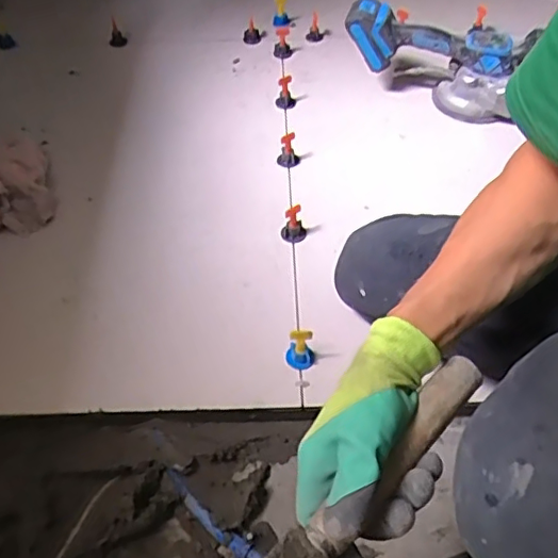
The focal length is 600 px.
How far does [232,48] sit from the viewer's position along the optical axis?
1.03 meters

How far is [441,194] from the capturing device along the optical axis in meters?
0.86

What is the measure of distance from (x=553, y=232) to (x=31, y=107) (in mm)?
847

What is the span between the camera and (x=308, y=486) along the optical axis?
406 mm

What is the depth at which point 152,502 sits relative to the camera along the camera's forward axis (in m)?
0.61

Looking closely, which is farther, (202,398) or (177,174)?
(177,174)

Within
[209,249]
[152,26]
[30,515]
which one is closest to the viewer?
[30,515]

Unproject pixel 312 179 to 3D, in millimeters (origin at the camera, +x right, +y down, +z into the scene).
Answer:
(49, -146, 872)

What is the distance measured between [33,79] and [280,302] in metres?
0.63

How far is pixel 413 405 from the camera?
1.389 ft

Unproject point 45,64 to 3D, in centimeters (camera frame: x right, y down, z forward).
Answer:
(-40.6, -37.2, 103.4)

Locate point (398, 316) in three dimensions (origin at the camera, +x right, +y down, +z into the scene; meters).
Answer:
(0.087, 0.028, 0.435)

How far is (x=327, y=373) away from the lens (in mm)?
681

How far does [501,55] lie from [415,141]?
0.548 ft

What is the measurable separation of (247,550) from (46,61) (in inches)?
34.14

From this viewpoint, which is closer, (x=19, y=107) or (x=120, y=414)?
(x=120, y=414)

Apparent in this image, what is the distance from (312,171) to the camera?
88.0cm

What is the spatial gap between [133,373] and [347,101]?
55.8 centimetres

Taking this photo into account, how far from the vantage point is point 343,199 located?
0.84 meters

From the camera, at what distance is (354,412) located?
15.63 inches

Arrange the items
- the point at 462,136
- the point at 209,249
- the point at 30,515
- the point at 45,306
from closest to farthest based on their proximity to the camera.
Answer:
the point at 30,515 < the point at 45,306 < the point at 209,249 < the point at 462,136

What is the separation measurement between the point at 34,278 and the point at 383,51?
1.990ft
